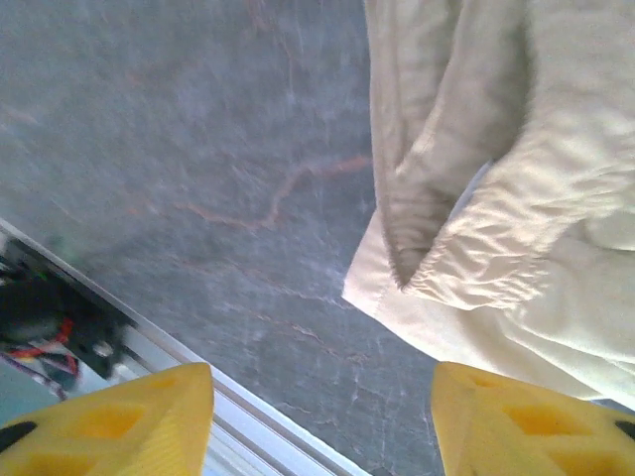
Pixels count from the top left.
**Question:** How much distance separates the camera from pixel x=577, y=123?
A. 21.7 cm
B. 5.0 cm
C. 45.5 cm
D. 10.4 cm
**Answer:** D

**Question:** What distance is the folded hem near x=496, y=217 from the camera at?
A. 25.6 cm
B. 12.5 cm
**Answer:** B

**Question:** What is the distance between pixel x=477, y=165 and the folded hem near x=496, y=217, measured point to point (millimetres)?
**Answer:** 20 mm.

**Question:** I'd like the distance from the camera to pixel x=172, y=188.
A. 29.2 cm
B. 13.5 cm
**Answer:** A

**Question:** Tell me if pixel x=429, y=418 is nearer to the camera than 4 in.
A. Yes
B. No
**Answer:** B

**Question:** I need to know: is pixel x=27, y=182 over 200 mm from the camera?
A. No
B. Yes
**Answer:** B

